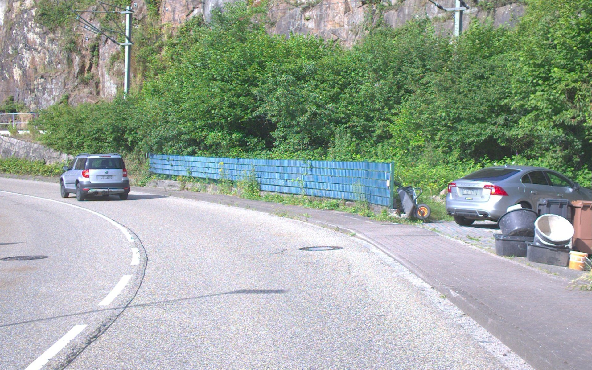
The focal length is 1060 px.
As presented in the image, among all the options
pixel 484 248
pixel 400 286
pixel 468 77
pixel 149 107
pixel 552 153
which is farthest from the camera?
pixel 149 107

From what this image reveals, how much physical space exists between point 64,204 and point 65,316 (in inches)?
942

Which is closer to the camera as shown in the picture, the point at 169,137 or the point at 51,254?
the point at 51,254

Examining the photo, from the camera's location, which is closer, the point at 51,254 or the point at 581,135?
the point at 51,254

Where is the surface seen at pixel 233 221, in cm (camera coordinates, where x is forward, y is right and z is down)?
(2550, -146, 97)

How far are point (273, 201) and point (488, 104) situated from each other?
7.33 m

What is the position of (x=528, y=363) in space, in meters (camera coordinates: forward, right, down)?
(8.17, 1.81, 1.40)

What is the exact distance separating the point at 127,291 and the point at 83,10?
193ft

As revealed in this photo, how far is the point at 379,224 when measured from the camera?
23.2m

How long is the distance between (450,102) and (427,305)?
2297 centimetres

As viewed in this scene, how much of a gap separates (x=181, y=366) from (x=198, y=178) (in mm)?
33974

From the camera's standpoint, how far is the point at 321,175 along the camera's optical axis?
99.9ft

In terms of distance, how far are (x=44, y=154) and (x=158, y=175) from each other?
13858mm

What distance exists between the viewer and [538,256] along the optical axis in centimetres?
1628

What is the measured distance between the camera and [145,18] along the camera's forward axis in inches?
2587

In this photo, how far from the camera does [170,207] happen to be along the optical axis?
31734 mm

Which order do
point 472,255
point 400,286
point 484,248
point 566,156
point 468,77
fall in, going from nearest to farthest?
1. point 400,286
2. point 472,255
3. point 484,248
4. point 566,156
5. point 468,77

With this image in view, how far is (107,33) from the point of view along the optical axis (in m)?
67.1

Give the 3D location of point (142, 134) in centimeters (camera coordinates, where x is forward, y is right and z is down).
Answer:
(5011, -720, -220)

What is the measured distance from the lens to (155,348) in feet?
28.9

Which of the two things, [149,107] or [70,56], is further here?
[70,56]

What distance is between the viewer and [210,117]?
41.9 metres

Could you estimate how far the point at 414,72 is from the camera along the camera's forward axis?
123 ft
